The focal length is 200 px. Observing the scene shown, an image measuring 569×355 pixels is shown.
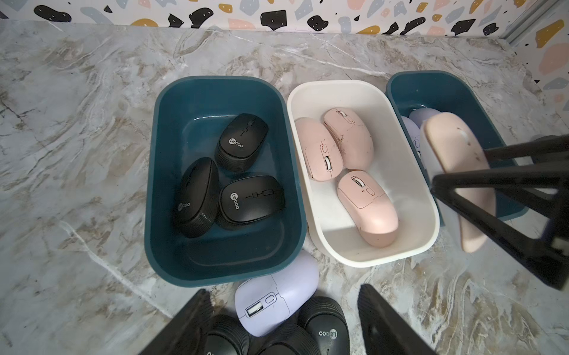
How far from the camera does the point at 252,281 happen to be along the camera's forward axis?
22.8cm

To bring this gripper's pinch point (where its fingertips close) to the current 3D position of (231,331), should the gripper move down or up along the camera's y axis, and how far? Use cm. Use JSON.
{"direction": "down", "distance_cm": 9.7}

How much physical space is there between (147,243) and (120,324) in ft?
0.356

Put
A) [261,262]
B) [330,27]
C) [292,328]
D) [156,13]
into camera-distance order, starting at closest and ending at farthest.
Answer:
[292,328], [261,262], [156,13], [330,27]

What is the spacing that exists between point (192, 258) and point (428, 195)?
30.6 cm

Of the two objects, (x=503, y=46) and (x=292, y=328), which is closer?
(x=292, y=328)

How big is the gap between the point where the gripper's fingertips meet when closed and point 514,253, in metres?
0.143

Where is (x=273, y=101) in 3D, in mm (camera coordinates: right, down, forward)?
(-10, -111, 286)

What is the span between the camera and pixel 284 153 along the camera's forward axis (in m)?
0.268

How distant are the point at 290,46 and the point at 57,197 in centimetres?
44.3

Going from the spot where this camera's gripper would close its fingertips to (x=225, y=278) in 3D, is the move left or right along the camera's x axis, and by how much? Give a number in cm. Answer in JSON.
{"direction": "left", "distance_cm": 5.3}

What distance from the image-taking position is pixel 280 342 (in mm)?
200

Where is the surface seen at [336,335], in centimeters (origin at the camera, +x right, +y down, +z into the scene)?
(6.1, 15.6, 22.1)

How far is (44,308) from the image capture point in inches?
8.51

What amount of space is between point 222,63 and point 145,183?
0.242m

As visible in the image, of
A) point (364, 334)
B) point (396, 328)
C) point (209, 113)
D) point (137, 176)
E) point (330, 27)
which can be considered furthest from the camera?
point (330, 27)

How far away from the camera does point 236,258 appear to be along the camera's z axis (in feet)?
0.840

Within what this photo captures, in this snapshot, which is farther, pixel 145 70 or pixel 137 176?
pixel 145 70

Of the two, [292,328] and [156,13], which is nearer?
[292,328]

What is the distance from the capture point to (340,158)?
0.300 metres

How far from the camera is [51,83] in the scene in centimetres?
30.7

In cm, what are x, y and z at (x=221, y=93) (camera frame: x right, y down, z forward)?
(-8.6, -12.4, 28.9)

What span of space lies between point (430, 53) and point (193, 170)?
578 millimetres

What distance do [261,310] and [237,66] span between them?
14.69 inches

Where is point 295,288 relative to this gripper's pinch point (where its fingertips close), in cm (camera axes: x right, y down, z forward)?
(1.6, 6.0, 13.2)

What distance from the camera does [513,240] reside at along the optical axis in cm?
12.1

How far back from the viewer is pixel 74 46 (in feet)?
1.102
